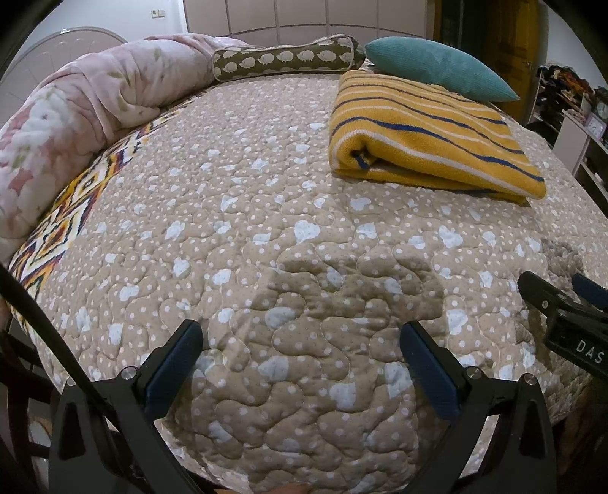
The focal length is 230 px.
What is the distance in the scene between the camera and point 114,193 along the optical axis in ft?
0.652

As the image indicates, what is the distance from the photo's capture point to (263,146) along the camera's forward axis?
22.0 cm

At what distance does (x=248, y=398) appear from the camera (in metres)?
0.087

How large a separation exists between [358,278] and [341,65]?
58.1 cm

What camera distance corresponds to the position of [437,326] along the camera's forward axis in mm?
103

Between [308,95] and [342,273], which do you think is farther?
[308,95]

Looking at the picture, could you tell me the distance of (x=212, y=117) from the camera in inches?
11.96

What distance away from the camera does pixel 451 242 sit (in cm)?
13.1

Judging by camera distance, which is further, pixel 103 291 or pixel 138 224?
pixel 138 224

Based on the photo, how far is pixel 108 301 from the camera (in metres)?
0.108

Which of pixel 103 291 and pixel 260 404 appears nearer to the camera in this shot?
pixel 260 404

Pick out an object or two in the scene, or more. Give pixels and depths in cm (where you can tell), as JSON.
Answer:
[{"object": "teal pillow", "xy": [437, 72]}, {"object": "bed", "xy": [243, 228], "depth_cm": 14.9}]

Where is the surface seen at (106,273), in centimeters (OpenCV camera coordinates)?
(-13.7, 1.3, 12.1)

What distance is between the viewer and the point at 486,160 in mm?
136

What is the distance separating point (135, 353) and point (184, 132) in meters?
0.308

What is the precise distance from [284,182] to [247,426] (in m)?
0.164

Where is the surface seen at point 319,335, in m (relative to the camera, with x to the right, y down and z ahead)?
(0.008, 0.038, 0.105)

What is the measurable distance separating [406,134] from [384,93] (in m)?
0.066
